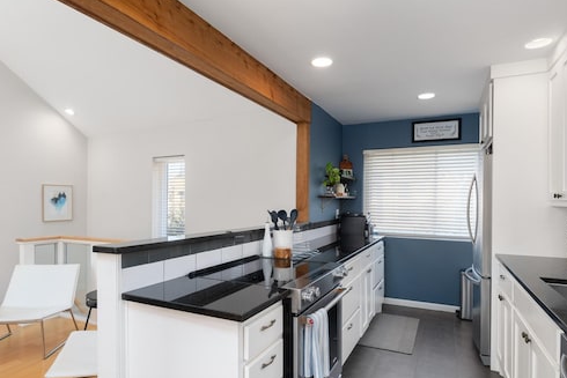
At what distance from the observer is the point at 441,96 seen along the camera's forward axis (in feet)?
11.8

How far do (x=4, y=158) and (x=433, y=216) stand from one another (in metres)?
5.71

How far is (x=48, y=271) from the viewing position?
3.12 metres

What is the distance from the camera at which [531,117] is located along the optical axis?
8.95 feet

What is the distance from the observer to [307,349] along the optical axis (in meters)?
1.72

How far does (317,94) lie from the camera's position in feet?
11.5

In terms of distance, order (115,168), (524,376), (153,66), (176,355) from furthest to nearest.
(115,168), (153,66), (524,376), (176,355)

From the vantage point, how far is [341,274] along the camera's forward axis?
2.44m

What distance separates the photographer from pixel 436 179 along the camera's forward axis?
445cm

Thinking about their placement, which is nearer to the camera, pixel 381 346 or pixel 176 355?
pixel 176 355

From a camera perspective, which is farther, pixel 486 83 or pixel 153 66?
pixel 153 66

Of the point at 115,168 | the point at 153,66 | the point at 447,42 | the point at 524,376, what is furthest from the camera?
the point at 115,168

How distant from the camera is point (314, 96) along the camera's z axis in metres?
3.59

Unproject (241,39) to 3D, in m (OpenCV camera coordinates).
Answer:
(-0.28, -0.98, 2.33)

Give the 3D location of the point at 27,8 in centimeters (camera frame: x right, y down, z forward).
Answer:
(-259, -182, 351)

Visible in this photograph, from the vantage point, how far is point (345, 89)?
133 inches

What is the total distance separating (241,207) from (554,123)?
3.15 m

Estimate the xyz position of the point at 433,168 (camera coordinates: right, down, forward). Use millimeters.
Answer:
(1864, -252, 4476)

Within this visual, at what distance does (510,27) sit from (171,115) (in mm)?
3871

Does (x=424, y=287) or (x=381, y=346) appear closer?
(x=381, y=346)

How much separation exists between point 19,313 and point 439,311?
4.43 metres

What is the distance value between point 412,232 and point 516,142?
203 centimetres

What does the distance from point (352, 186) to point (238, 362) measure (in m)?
3.71
